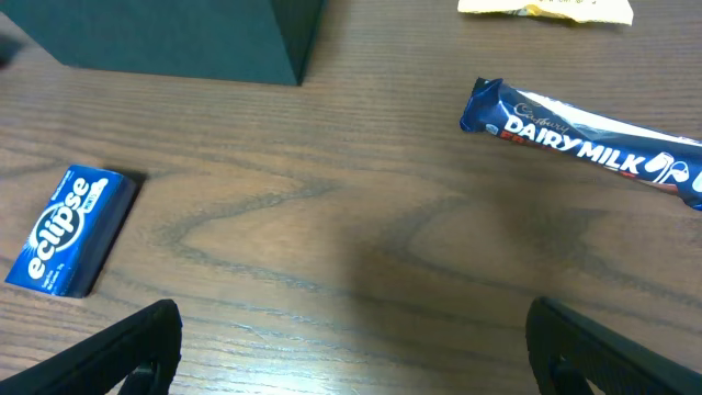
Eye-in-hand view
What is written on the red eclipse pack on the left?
The pack on the left is blue, not red, and it has "eclipse" written on it.

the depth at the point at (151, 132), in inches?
10.1

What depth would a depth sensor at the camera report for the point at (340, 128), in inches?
9.5

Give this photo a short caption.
Sweets on a wooden surface

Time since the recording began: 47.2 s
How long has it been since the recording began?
It has been 47.2 seconds since the recording began.

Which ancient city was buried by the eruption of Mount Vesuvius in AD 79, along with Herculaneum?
Pompeii

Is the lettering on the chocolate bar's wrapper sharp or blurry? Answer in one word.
Sharp

